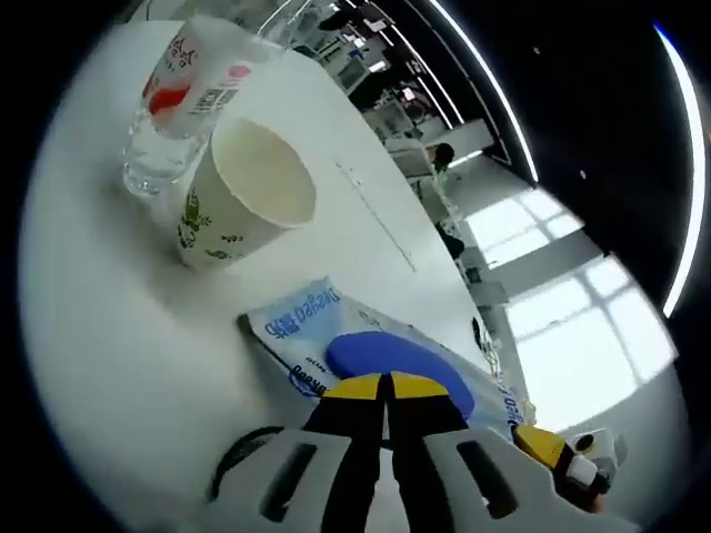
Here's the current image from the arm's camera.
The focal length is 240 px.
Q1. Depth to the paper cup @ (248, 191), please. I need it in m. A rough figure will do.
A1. 0.12

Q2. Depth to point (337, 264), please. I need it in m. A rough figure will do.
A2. 0.27

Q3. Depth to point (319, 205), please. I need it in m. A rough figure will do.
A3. 0.29

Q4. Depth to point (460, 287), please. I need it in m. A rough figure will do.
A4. 1.06

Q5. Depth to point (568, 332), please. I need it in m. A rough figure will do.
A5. 1.83

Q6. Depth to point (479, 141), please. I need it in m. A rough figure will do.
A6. 4.69

